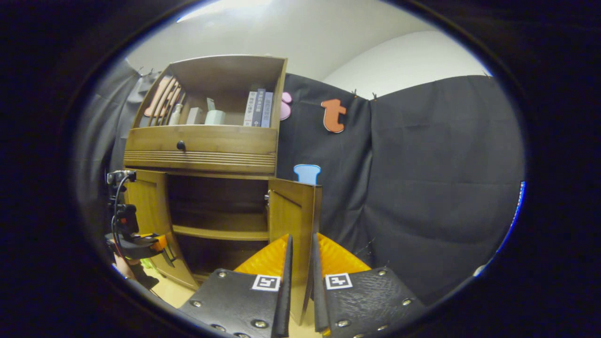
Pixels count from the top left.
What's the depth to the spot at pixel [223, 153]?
Somewhere near 35.3 centimetres.
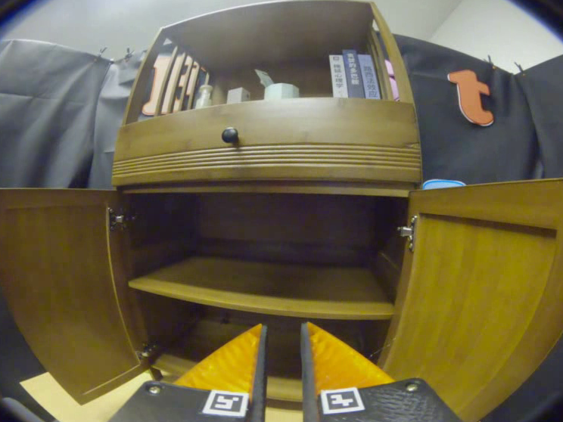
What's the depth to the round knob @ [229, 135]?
Somewhere near 31.8 centimetres.
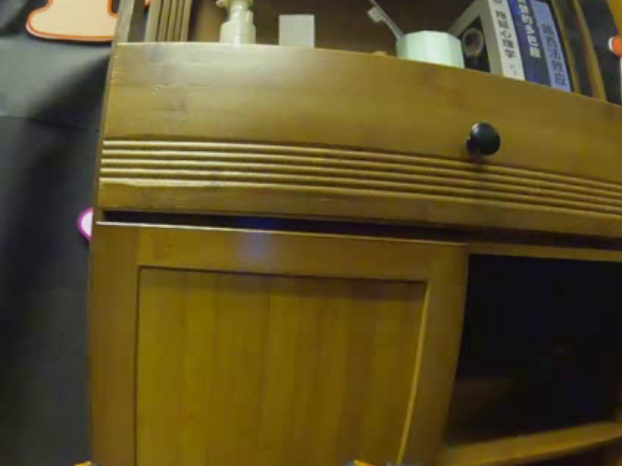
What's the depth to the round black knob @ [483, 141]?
Somewhere near 32.4 centimetres.
